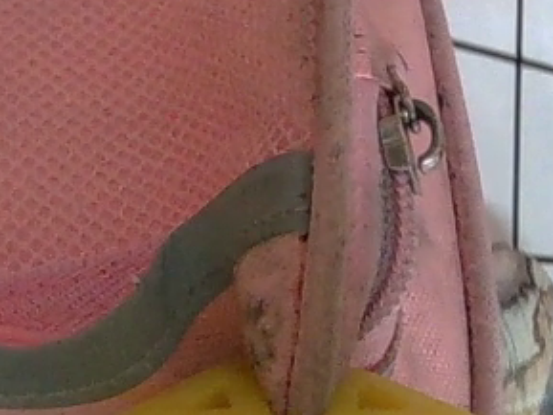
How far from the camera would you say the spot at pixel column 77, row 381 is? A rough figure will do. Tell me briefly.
In camera coordinates, the spot at pixel column 77, row 381 has a depth of 0.10 metres.
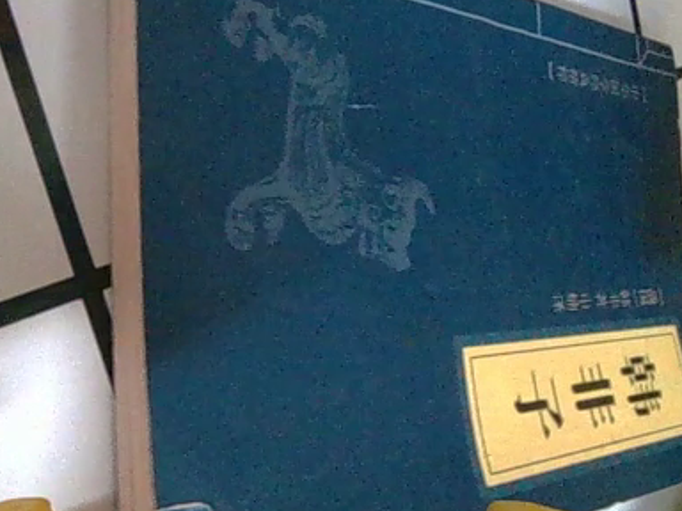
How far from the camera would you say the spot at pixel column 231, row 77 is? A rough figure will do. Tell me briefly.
In camera coordinates, the spot at pixel column 231, row 77 has a depth of 0.13 metres.
